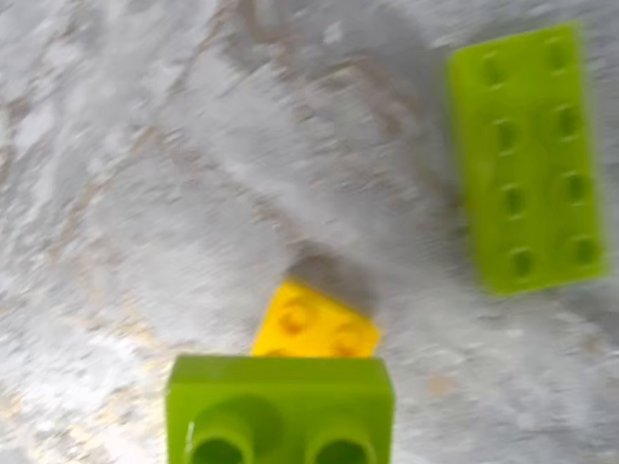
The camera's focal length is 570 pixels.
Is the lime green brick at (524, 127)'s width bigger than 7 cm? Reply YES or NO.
NO.
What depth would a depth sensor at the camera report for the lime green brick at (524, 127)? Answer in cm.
15.8 cm.
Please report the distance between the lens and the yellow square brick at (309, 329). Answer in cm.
16.0 cm.
